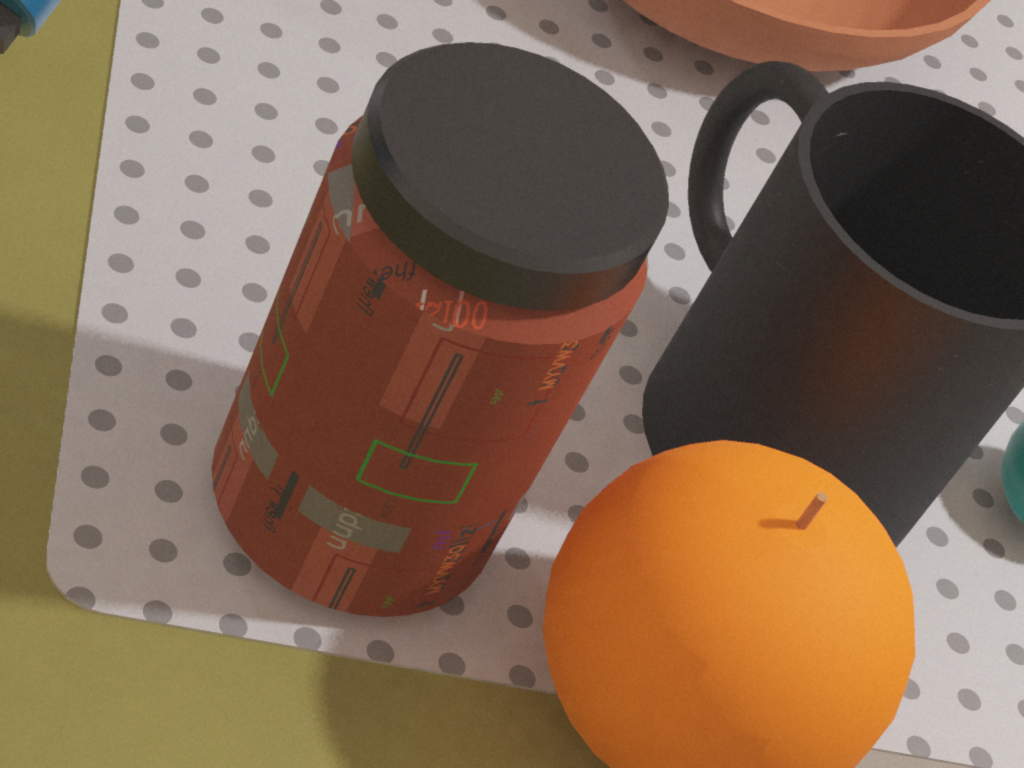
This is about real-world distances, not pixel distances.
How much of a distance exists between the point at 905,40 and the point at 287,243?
20.5 centimetres

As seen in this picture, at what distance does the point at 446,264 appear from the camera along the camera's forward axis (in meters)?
0.431

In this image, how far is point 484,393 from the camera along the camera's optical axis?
451 mm

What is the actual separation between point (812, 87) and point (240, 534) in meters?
0.184

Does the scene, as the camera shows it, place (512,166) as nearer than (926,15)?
Yes

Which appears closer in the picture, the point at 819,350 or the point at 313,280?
the point at 313,280

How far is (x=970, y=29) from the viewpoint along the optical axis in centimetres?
76.5

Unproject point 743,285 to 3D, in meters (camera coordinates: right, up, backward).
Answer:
(0.056, 0.024, -0.540)

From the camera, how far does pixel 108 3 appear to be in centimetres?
62.2

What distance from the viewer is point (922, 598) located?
58.1cm

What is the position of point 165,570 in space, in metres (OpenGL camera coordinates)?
(-0.078, -0.042, -0.504)

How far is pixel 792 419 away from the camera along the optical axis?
539mm

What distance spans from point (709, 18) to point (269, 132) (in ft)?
0.449

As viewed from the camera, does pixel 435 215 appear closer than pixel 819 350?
Yes

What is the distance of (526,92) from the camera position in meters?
0.460

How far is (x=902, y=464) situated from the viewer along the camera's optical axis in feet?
1.780

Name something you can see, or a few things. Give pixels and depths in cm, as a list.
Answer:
- mug (834, 315): 51.6 cm

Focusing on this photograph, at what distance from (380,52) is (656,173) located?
209 millimetres
